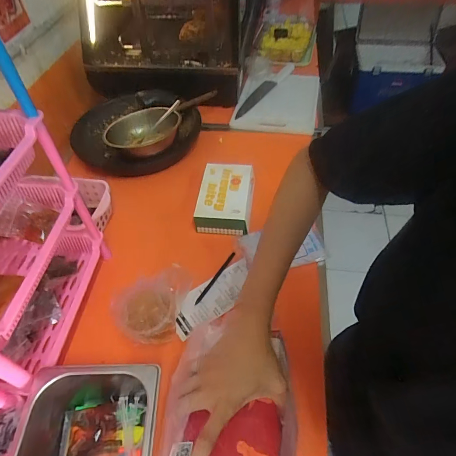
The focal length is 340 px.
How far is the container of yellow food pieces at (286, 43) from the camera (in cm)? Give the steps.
Opposite edges: (259, 41), (311, 41)
Real span parallel to the image plane ~ 19.4 cm
Apparent span = 311 - 259 = 52 px
Distance = focal length * real span / apparent span = 340 * 19.4 / 52 = 126.8 cm
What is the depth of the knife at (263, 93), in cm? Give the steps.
Opposite edges: (234, 118), (294, 64)
Real span parallel to the image plane ~ 26.6 cm
Apparent span = sqrt((294 - 234)**2 + (118 - 64)**2) = 81 px
Distance = focal length * real span / apparent span = 340 * 26.6 / 81 = 111.7 cm
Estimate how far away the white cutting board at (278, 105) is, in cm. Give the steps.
Opposite edges: (233, 112), (317, 112)
Real span parallel to the image plane ~ 27.1 cm
Apparent span = 317 - 233 = 84 px
Distance = focal length * real span / apparent span = 340 * 27.1 / 84 = 109.7 cm
